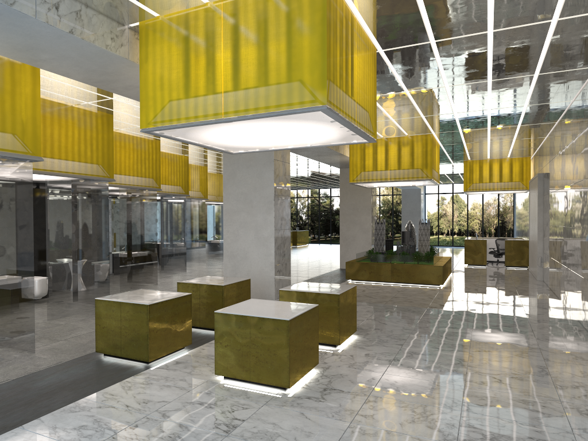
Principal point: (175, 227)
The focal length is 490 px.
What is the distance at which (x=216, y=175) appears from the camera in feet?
113

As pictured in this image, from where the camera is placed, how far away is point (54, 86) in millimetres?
11817

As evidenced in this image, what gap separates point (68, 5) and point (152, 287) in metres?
13.4

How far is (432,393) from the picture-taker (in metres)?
7.49

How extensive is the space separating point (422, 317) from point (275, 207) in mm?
4883

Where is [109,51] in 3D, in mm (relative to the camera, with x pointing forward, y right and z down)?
(7859, -1031, -2822)

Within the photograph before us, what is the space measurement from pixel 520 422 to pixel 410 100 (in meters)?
9.41

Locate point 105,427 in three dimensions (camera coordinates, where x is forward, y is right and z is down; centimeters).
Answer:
(630, -90, 257)

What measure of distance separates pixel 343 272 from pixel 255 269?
11912mm

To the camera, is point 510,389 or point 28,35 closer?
point 28,35

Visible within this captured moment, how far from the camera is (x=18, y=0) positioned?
6302 millimetres

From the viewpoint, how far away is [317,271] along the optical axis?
2502cm

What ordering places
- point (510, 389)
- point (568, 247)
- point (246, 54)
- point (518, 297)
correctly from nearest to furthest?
point (246, 54), point (510, 389), point (568, 247), point (518, 297)

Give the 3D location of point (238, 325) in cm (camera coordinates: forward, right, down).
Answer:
(787, 102, 156)

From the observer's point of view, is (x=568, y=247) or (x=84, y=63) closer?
(x=84, y=63)

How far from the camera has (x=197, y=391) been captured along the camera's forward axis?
25.0ft

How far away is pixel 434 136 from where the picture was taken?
19382 millimetres

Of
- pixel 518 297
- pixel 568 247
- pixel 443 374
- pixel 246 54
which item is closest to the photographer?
pixel 246 54

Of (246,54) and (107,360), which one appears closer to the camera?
(246,54)

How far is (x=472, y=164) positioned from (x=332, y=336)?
22551 millimetres

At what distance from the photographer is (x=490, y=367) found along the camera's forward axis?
28.8ft

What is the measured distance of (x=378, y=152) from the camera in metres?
19.7

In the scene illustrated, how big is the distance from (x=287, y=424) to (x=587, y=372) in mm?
5992
